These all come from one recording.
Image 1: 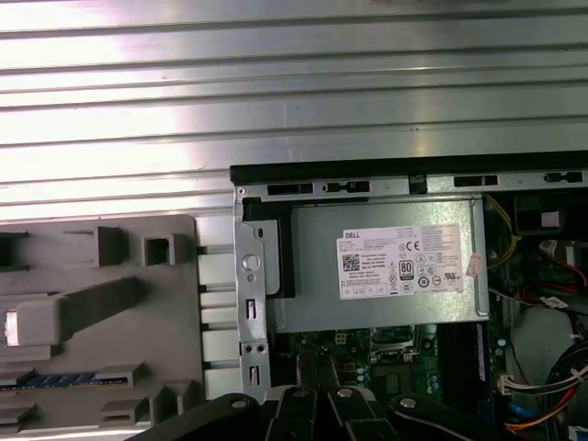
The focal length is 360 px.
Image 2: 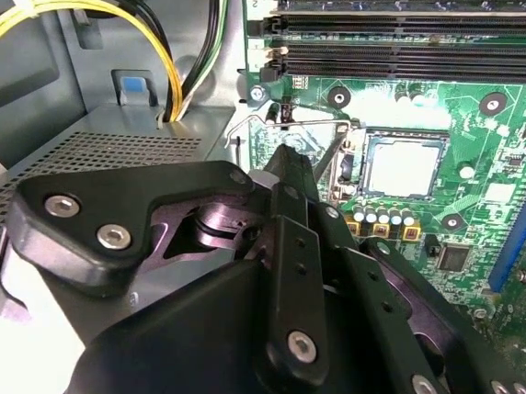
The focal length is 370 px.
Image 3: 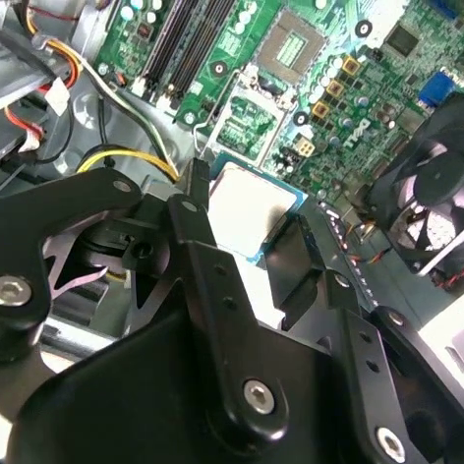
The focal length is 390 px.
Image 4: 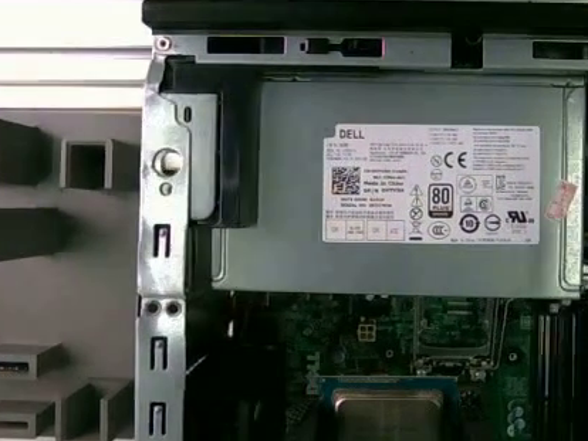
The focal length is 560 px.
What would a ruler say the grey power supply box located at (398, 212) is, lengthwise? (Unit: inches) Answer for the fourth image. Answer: 4.5 inches.
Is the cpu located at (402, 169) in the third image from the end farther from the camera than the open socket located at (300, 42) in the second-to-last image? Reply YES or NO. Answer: NO.
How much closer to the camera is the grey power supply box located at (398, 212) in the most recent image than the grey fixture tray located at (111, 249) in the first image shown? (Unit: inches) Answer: 6.0 inches.
